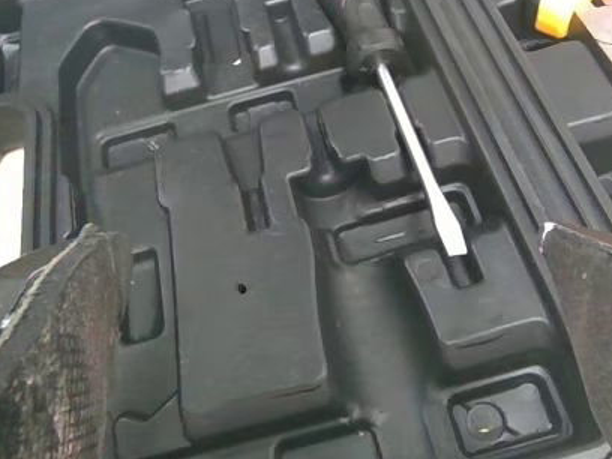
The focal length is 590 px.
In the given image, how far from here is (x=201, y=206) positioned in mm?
182

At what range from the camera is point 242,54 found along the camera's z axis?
220 mm

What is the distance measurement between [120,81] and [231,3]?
0.055 m

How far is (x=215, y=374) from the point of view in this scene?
0.522ft

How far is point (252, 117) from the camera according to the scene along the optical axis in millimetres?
211

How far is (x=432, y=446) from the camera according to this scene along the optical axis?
0.505 ft

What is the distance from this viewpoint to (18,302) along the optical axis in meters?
0.068

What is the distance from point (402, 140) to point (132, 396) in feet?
0.362

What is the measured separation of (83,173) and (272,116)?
0.072m

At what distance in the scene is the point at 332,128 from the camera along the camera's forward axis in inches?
7.37

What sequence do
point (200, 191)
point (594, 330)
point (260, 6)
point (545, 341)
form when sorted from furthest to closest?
point (260, 6) → point (200, 191) → point (545, 341) → point (594, 330)

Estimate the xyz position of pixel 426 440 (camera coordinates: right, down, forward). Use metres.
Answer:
(0.031, 0.054, 0.155)

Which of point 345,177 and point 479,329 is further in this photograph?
point 345,177

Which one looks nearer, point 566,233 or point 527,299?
point 566,233

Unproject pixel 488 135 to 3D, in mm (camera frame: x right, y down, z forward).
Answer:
(54, -28, 173)

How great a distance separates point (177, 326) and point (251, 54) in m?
0.105

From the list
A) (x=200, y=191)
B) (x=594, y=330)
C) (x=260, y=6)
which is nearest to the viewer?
(x=594, y=330)

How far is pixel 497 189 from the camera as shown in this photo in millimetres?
167

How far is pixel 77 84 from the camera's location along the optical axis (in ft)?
0.742

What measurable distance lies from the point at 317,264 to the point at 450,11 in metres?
0.101

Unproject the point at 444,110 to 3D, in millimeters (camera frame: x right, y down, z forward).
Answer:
(43, -38, 184)

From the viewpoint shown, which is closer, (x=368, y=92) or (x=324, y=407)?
(x=324, y=407)
